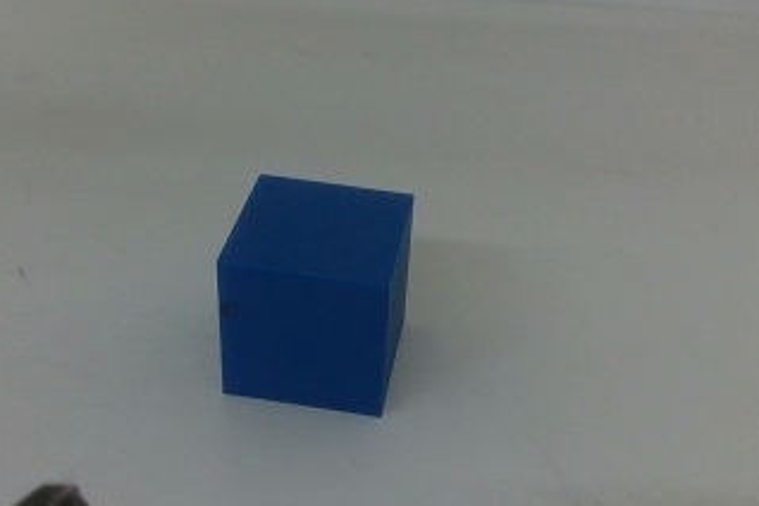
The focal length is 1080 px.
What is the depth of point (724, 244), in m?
0.413
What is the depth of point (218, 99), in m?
0.498
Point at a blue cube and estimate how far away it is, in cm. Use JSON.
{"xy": [311, 292], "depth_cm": 30.0}
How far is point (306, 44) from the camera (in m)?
0.556
